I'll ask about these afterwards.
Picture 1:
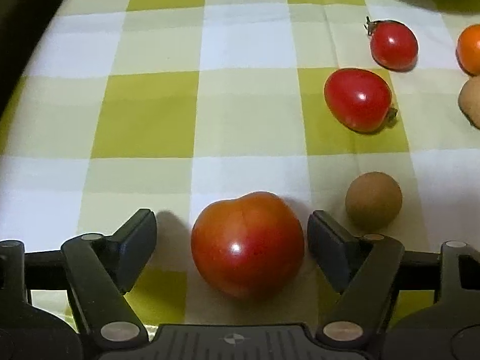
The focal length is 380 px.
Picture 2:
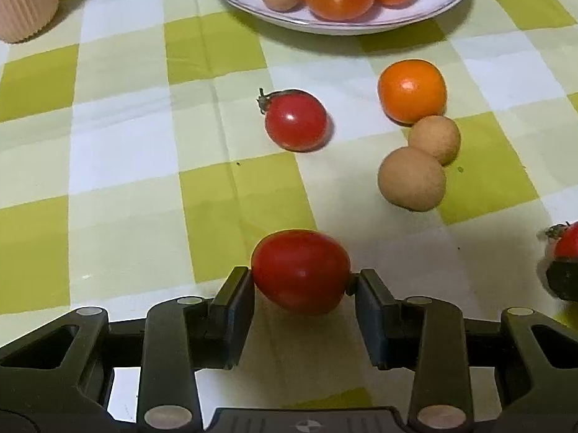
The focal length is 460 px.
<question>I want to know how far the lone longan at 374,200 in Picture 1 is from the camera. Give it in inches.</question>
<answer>6.0 inches</answer>
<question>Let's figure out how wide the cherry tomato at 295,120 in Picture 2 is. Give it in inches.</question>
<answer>1.2 inches</answer>
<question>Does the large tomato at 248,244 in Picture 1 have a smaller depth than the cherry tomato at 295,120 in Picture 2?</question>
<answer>yep</answer>
